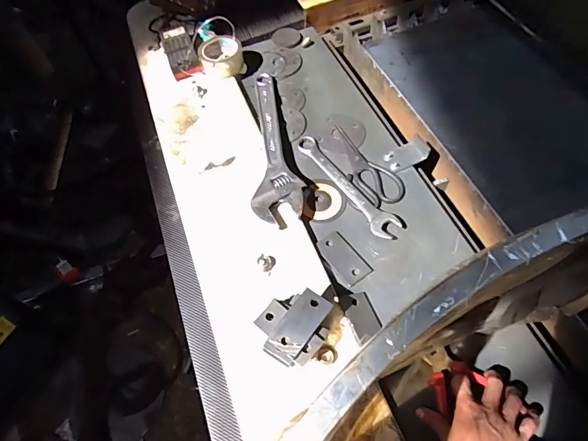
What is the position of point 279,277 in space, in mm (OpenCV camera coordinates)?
(-25, 96, 665)

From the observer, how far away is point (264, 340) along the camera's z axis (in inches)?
23.32

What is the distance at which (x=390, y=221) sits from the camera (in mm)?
717

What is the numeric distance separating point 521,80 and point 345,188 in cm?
49.9

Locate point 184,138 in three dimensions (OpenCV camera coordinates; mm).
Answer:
(-237, -177, 827)

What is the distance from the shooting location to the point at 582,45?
26.64 inches

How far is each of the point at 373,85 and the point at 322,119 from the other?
0.700 ft

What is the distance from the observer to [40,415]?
126.5 cm

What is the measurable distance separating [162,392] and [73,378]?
32.5 centimetres

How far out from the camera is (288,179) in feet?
2.430

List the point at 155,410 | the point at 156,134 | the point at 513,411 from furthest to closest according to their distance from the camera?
the point at 155,410 → the point at 156,134 → the point at 513,411

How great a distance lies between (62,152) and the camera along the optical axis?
181.9 cm

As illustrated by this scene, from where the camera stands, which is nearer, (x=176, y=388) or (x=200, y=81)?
(x=200, y=81)

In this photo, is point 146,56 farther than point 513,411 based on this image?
Yes

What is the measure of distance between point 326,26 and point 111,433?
142.6cm

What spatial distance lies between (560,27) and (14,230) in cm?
180.8

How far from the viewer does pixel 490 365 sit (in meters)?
0.603

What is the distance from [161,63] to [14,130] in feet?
4.148

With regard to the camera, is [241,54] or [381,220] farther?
[241,54]

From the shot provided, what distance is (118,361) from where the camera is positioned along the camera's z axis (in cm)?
136.4

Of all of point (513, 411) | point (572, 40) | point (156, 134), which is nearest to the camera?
point (513, 411)

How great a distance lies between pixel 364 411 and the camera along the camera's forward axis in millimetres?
557

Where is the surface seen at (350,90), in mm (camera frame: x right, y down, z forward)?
(127, -294, 888)
